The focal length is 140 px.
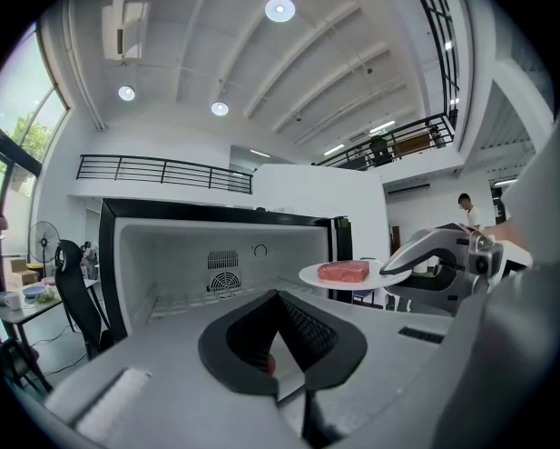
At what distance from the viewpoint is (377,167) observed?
2731 millimetres

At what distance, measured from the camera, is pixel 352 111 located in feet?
12.90

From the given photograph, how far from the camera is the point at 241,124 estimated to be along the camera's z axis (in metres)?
4.51

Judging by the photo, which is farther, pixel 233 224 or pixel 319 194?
pixel 319 194

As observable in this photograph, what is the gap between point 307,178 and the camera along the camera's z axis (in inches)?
112.41

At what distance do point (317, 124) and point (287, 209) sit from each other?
13.995 ft

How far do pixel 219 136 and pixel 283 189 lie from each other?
3.13 metres

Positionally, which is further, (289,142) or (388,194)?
(289,142)

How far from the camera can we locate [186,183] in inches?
138.57

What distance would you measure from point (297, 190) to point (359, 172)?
4.692ft

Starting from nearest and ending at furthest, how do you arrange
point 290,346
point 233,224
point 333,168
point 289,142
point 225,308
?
point 290,346, point 233,224, point 225,308, point 333,168, point 289,142

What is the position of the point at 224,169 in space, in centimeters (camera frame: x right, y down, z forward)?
(-183.2, -182.2, 417.1)

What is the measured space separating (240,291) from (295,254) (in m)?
0.19

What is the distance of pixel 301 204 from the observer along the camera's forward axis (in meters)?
2.95

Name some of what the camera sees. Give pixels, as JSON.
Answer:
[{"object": "plate", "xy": [382, 279]}]

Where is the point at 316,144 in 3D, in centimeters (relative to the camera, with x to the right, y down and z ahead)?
(179.2, -397.2, 607.3)

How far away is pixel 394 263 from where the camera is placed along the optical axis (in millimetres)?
132

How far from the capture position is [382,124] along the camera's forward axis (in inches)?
155.54
